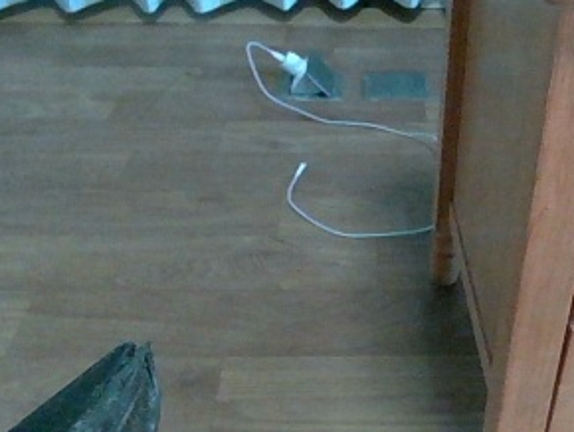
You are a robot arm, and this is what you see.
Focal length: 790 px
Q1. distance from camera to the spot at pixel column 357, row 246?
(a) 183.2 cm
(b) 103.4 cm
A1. (b)

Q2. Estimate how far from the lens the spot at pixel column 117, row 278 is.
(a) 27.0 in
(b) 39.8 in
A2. (b)

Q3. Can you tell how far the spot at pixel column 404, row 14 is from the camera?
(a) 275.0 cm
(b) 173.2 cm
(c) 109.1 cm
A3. (b)

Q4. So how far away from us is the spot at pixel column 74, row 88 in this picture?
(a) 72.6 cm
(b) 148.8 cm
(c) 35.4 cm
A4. (b)

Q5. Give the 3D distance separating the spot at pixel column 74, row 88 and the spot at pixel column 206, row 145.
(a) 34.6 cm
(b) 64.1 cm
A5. (a)

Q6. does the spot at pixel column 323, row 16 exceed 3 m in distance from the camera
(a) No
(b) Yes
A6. (a)

